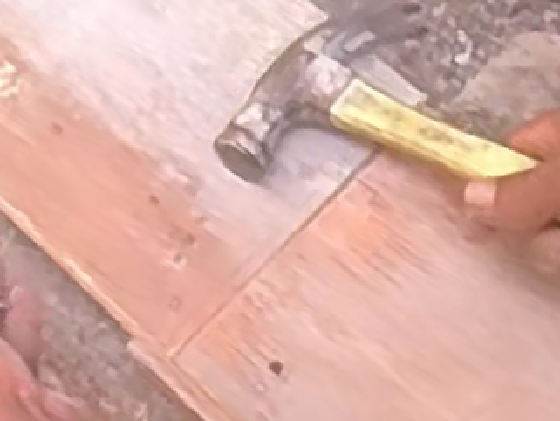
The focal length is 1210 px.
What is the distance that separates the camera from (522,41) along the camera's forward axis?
763 millimetres

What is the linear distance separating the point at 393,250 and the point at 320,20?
0.413 ft

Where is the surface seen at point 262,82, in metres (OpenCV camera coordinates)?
(-0.008, -0.061, 0.586)

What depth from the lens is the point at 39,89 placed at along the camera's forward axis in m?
0.60

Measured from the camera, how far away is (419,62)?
0.78 meters

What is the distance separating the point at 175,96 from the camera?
605 mm

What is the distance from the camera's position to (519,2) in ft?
2.59

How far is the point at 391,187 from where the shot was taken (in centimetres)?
58.7

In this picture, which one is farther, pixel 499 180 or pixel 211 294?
pixel 211 294

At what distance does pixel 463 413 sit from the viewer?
551mm

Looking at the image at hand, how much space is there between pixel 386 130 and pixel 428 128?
2.0 cm

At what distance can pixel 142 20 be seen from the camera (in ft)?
2.02

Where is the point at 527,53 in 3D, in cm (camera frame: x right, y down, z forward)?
(15.5, -9.8, 75.6)

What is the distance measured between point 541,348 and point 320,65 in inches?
6.69

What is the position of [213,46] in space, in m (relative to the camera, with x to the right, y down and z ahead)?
(-0.033, -0.082, 0.613)

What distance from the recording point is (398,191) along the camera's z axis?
1.926 feet

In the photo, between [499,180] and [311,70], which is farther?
[311,70]

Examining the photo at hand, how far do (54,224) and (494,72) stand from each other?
31.0 cm

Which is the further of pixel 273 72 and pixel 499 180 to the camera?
pixel 273 72

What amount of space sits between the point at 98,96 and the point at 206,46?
0.06 meters
